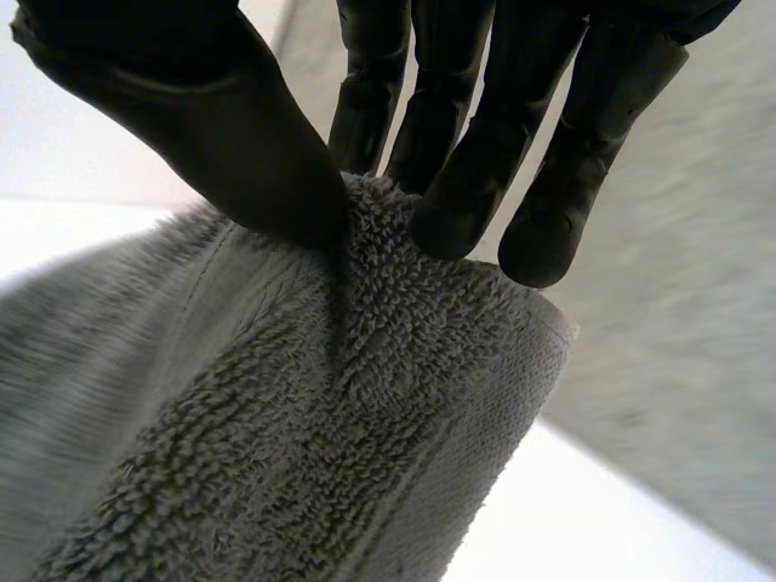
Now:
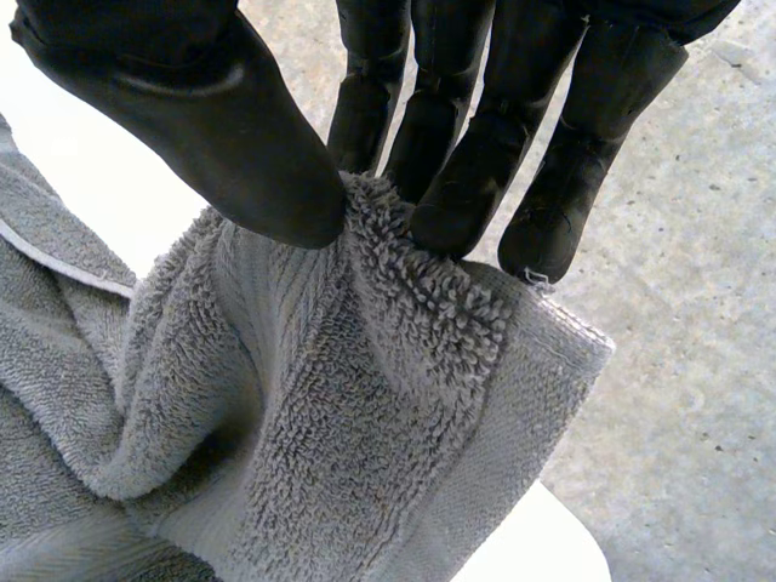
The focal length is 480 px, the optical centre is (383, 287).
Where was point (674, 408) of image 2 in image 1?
out of view
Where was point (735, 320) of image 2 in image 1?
out of view
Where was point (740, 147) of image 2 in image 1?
out of view
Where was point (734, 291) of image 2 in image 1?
out of view
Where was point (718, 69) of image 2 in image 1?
out of view
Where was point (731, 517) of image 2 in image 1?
out of view
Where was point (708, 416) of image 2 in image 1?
out of view
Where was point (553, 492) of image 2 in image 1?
out of view
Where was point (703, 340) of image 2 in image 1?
out of view
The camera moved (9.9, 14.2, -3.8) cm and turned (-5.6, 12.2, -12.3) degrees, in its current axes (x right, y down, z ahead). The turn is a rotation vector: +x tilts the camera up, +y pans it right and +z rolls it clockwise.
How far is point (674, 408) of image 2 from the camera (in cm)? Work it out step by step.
In image 1: out of view, so can't triangulate
Estimated depth ≈ 63.0 cm
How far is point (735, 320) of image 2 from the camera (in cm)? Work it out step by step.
In image 1: out of view, so can't triangulate
Estimated depth ≈ 59.9 cm
